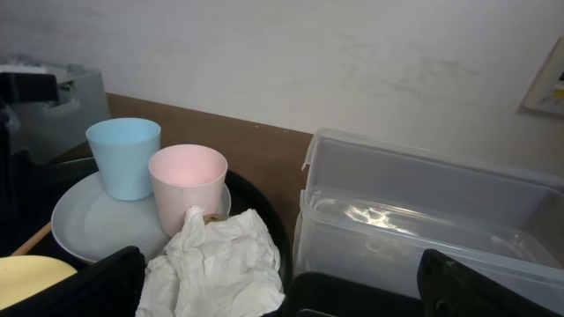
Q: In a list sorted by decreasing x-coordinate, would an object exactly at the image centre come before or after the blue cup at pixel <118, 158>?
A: before
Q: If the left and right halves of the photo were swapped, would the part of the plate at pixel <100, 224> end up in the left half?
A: no
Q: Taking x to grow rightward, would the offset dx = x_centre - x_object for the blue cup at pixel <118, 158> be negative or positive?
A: positive
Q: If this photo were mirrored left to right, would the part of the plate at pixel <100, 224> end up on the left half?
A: no
